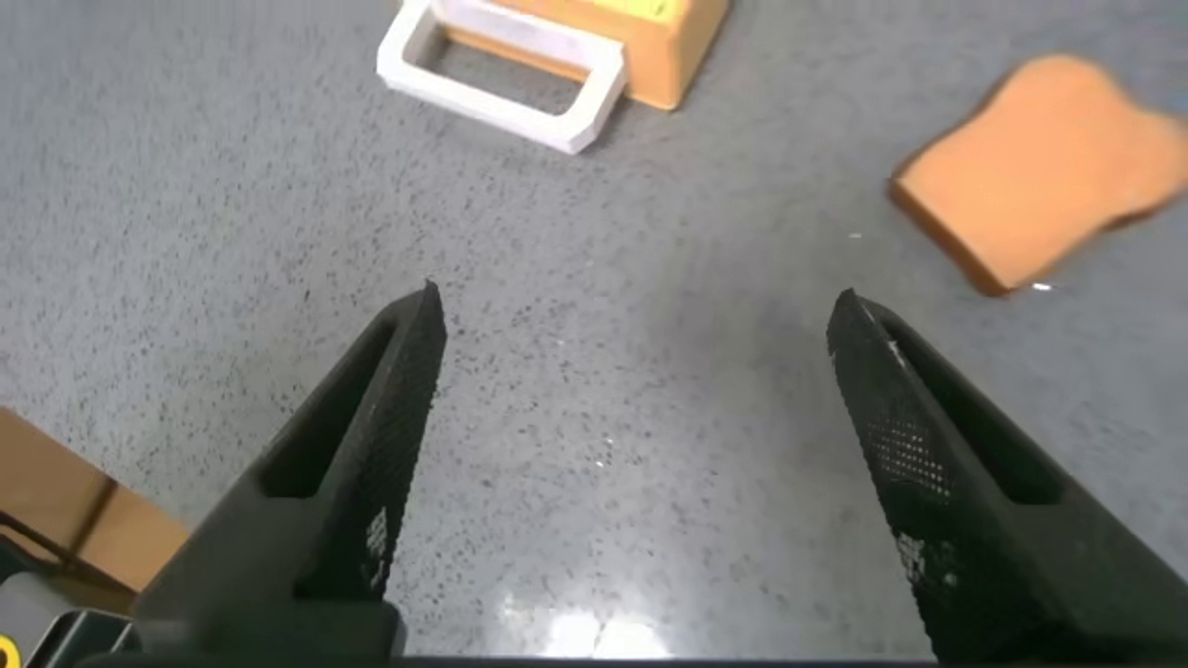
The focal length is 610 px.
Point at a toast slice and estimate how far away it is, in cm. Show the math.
Pixel: (1040, 167)
Endpoints: (953, 256), (1133, 101)
Size in pixels = √((1133 - 953)² + (256 - 101)²) = 238 px
Physical size ≈ 11.3 cm
Distance = focal length × physical size / size in pixels = 610 × 11.3 / 238 = 29.0 cm
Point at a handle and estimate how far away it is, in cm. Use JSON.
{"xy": [502, 71], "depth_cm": 39.0}
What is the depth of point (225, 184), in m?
0.410
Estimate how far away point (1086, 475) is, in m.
0.282
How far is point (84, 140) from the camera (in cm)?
44.3
